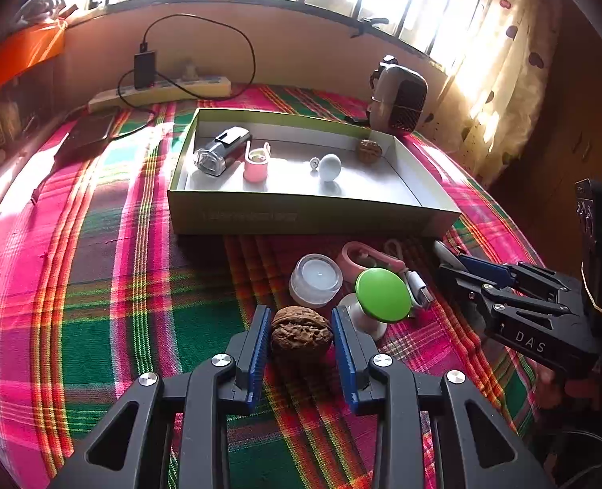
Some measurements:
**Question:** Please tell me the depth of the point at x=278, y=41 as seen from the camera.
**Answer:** roughly 0.399m

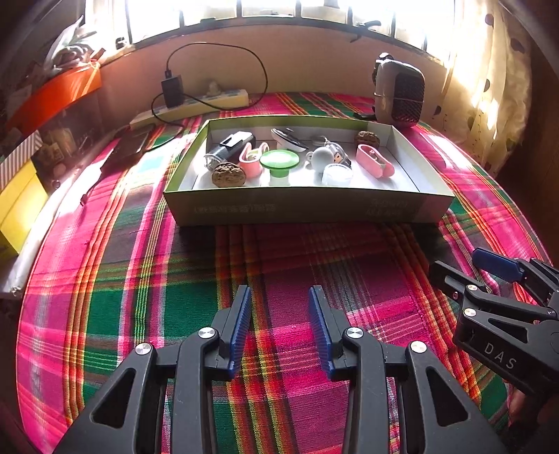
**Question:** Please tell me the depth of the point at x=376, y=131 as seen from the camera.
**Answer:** roughly 0.240m

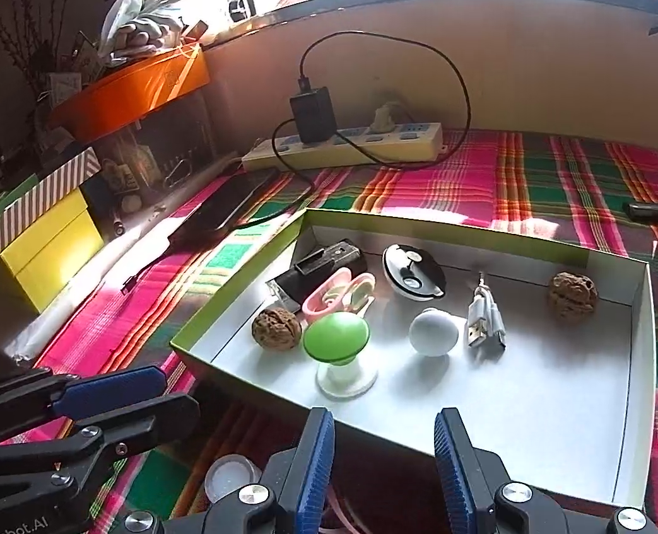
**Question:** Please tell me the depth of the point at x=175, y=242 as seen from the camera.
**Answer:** roughly 0.395m

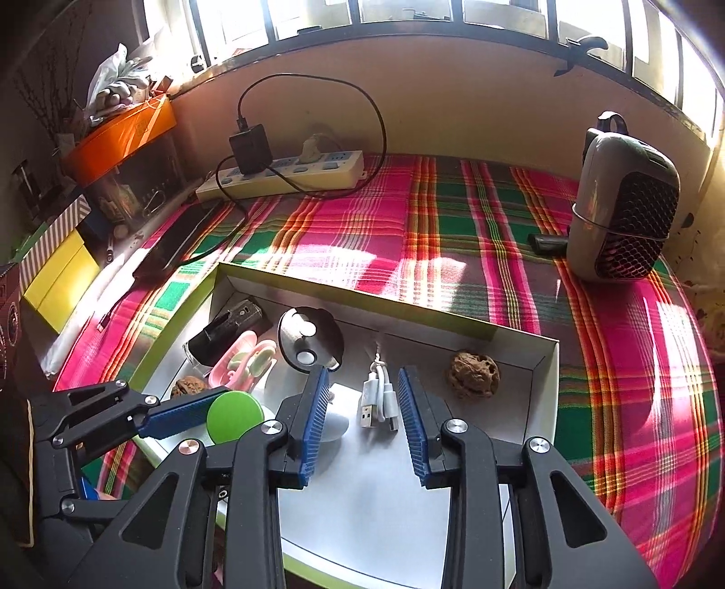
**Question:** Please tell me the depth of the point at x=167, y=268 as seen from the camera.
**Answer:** roughly 0.253m

